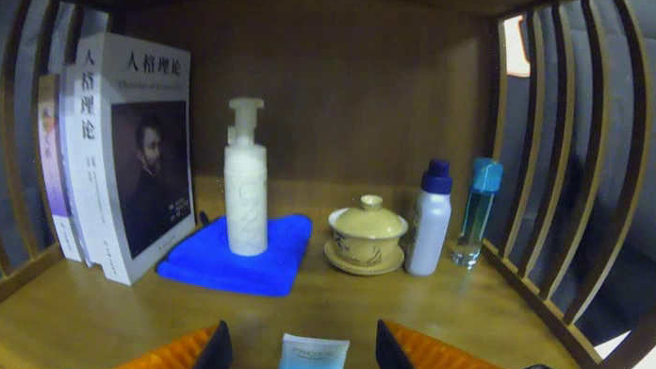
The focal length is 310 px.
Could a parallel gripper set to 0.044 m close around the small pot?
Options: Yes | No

No

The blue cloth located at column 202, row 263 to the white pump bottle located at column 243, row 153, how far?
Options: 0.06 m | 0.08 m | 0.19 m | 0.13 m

0.13 m

